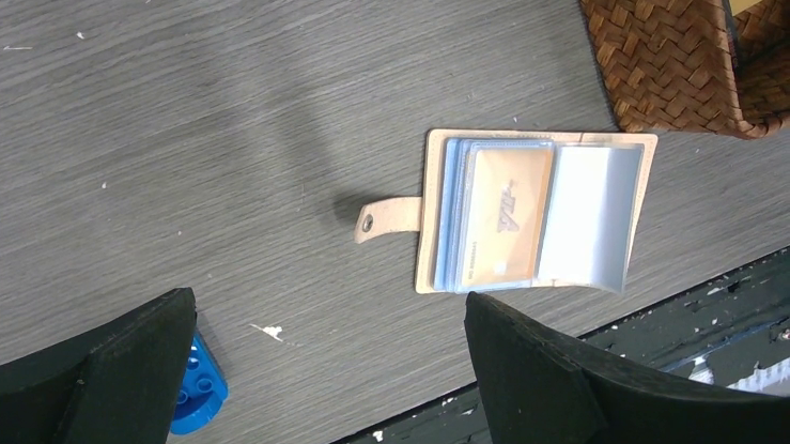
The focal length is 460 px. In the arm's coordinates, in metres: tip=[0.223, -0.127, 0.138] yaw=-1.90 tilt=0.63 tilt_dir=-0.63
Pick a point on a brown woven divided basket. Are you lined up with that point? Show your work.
Brown woven divided basket: pixel (678, 89)
Where the gripper would land, going straight down: (284, 215)
Error right in the image ≈ 0.201 m
Error up in the image ≈ 0.070 m
Image right, in the arm's axes = (cos(yaw), sin(yaw)) = (cos(-1.90), sin(-1.90)) = (-0.323, -0.946)
Image up, in the arm's axes = (-sin(yaw), cos(yaw)) = (0.946, -0.323)
Move = error right · image right + error up · image up = 0.201 · (-0.323, -0.946) + 0.070 · (0.946, -0.323) = (0.001, -0.213) m
New position = tip + move = (0.223, -0.127) + (0.001, -0.213) = (0.224, -0.340) m
Length of the move = √(0.001² + (-0.213)²) = 0.213 m
Lined up (within 0.02 m)? 0.213 ≥ 0.02, so no
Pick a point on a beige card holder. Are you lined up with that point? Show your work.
Beige card holder: pixel (404, 213)
Where the gripper would land, going straight down: (284, 215)
Error right in the image ≈ 0.072 m
Error up in the image ≈ -0.002 m
Image right, in the arm's axes = (cos(yaw), sin(yaw)) = (cos(-1.90), sin(-1.90)) = (-0.323, -0.946)
Image up, in the arm's axes = (-sin(yaw), cos(yaw)) = (0.946, -0.323)
Move = error right · image right + error up · image up = 0.072 · (-0.323, -0.946) + (-0.002) · (0.946, -0.323) = (-0.025, -0.067) m
New position = tip + move = (0.223, -0.127) + (-0.025, -0.067) = (0.198, -0.194) m
Length of the move = √((-0.025)² + (-0.067)²) = 0.072 m
Lined up (within 0.02 m)? 0.072 ≥ 0.02, so no
